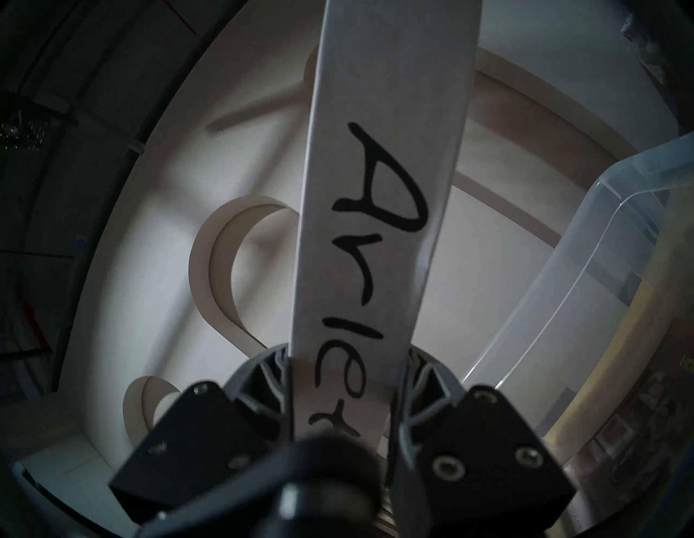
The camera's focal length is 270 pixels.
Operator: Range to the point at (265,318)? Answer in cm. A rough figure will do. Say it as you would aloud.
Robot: one hundred fifty-eight centimetres
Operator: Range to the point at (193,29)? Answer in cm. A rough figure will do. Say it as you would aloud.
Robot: two hundred sixty-six centimetres
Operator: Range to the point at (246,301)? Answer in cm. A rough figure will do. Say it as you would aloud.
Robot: one hundred sixty-one centimetres
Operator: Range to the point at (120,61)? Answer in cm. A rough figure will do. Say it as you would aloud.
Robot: two hundred twenty-five centimetres
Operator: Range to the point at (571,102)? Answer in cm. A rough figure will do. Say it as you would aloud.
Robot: one hundred eleven centimetres
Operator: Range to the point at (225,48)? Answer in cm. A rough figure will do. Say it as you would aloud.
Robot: one hundred fifty-one centimetres
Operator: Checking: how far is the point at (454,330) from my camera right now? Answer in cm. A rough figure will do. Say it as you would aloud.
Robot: one hundred thirty-five centimetres
